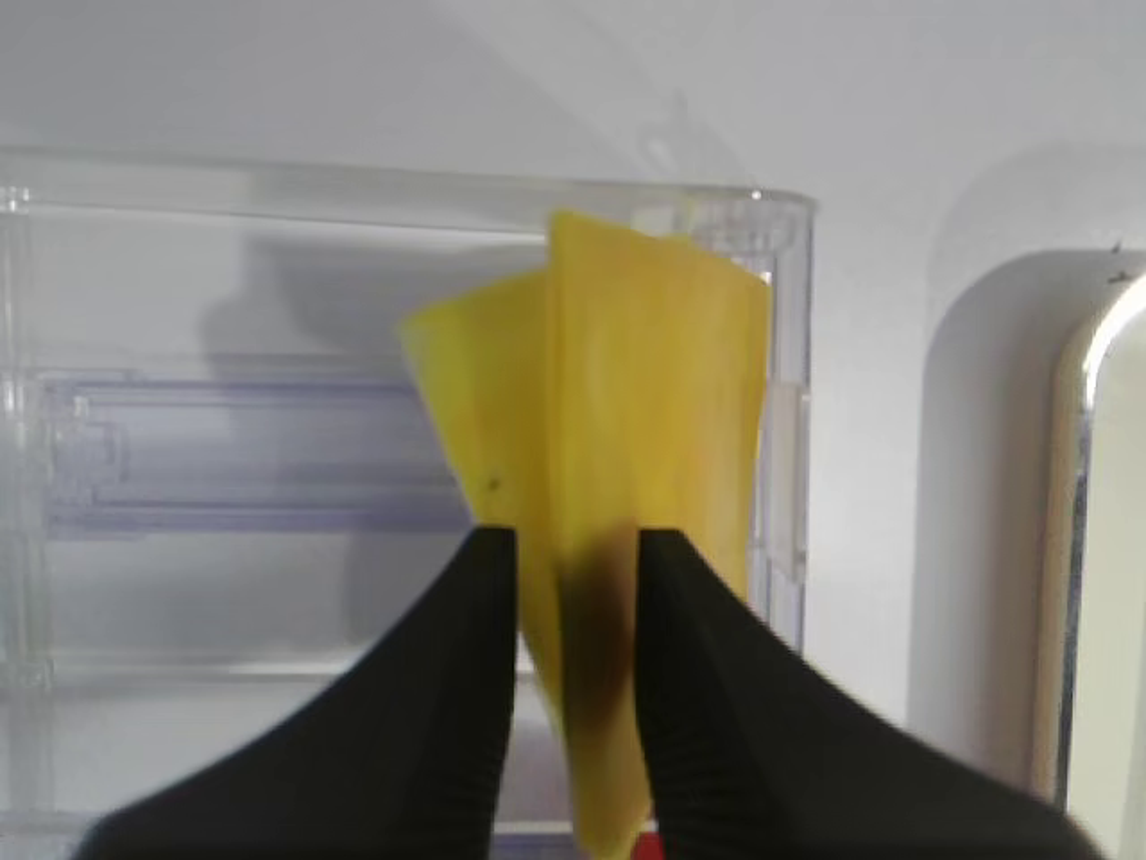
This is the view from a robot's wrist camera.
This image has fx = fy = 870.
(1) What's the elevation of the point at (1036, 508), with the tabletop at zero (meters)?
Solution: roughly 0.000 m
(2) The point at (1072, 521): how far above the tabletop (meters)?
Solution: roughly 0.019 m
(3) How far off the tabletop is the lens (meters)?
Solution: roughly 0.197 m
